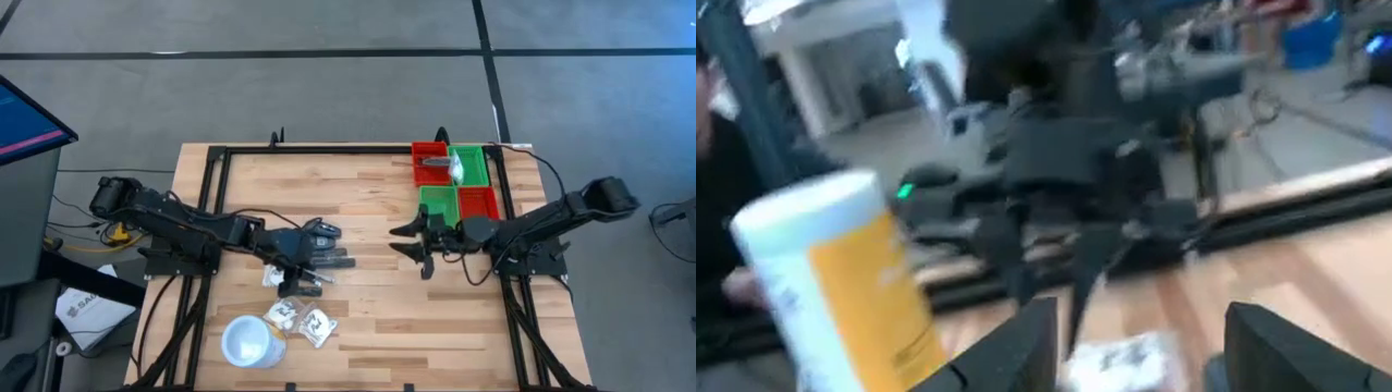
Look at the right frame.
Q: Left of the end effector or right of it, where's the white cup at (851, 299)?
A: Left for the white cup at (851, 299).
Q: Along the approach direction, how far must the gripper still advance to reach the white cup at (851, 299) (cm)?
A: The white cup at (851, 299): 26.2 cm.
